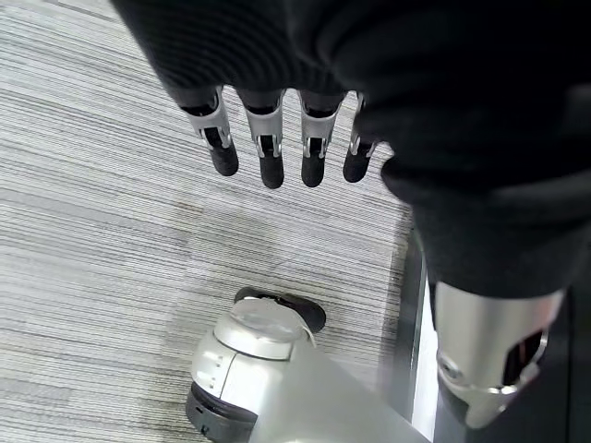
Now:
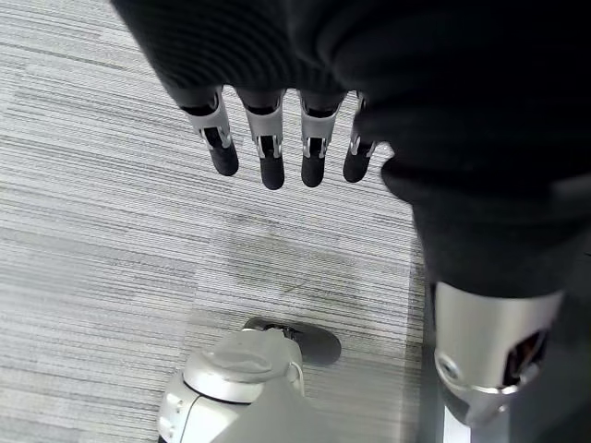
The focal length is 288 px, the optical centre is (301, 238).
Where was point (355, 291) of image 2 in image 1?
[342, 267]
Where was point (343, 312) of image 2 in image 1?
[329, 286]
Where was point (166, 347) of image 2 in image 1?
[159, 312]
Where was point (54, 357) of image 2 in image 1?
[42, 318]
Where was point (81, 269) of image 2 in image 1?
[69, 232]
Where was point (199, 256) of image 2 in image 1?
[193, 225]
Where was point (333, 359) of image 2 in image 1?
[318, 328]
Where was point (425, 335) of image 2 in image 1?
[401, 309]
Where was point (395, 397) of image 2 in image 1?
[371, 362]
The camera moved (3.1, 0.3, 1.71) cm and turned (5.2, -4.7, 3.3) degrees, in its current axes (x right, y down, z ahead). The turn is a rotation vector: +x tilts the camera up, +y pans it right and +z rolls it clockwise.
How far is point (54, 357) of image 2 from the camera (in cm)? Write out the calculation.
In image 1: (42, 318)
Lens distortion: small
Without the rotation = (42, 318) rotated by (-5.2, 4.7, -3.3) degrees = (80, 354)
Disparity in x = 80 - 54 = 26 px
Pixels from centre = 80 - 301 = -221 px
Depth = (focal length · move right - pixels from centre · move ahead) / disparity = (288 · 3.1 - (-221) · 1.71) / 26 = (892.8 - (-377.91)) / 26 = 1270.71 / 26 = 48.9 cm
